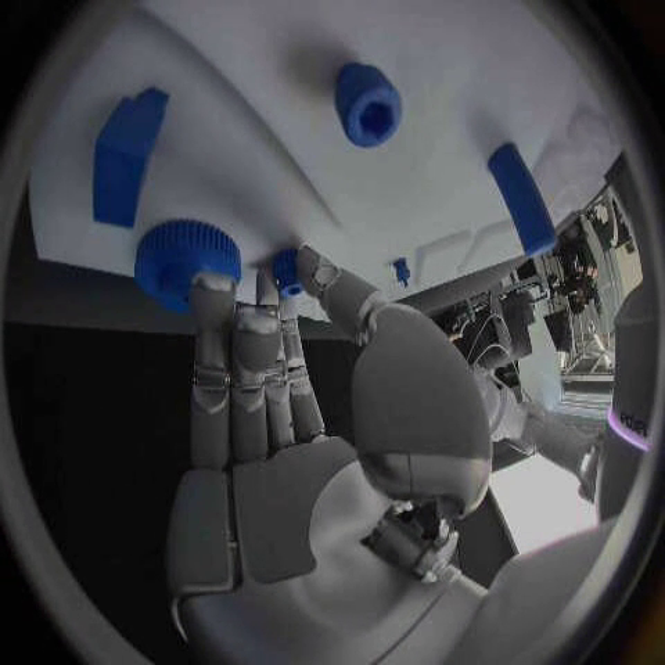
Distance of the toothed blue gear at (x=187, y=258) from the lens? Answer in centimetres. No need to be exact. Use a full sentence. The camera sees the toothed blue gear at (x=187, y=258) at a depth of 7 centimetres.
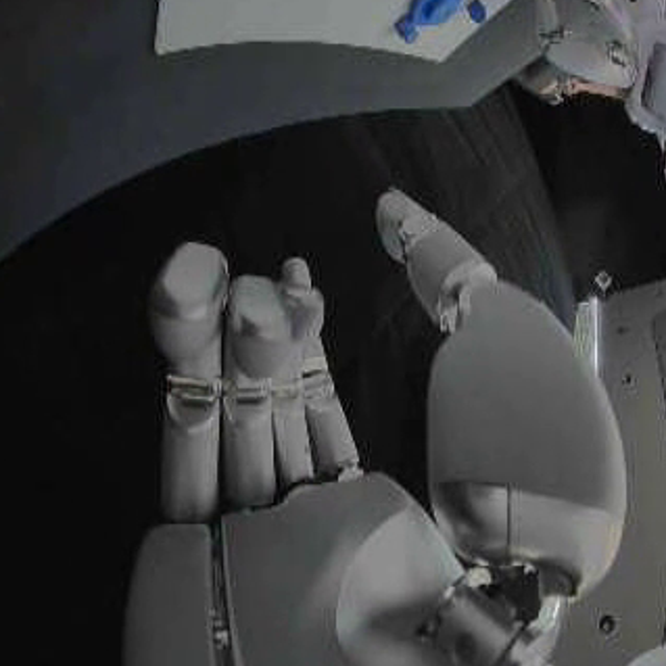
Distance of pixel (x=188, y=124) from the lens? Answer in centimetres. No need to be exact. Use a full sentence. The camera sees pixel (x=188, y=124) at a depth of 21 centimetres.
